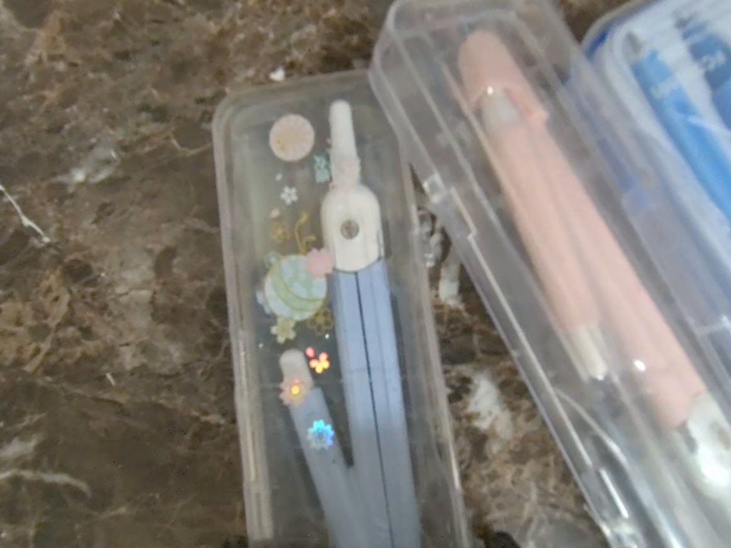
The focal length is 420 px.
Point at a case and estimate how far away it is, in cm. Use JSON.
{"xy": [676, 426], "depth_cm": 8.9}
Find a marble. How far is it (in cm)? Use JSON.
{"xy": [4, 463], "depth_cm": 10.5}
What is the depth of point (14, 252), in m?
0.113
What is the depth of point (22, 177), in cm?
11.6
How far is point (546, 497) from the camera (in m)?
0.096
